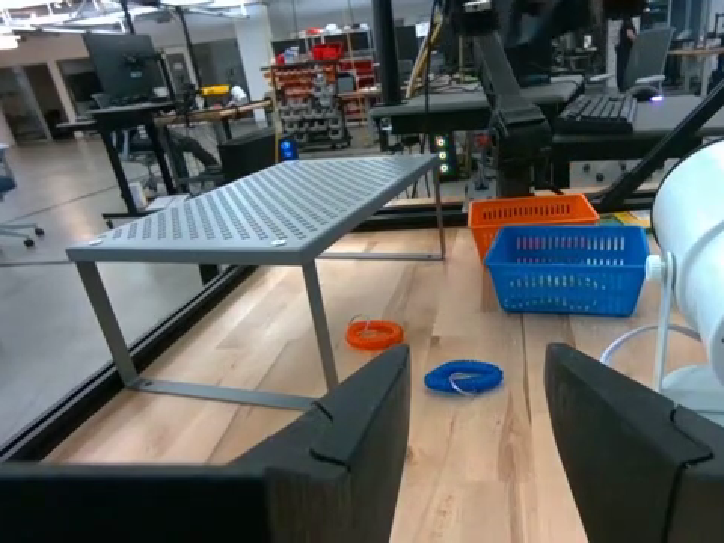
| forward gap from fingertips along the gripper's axis to the grey perforated stand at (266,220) | 0.289 m |
| the grey perforated stand left or right of hand | Left |
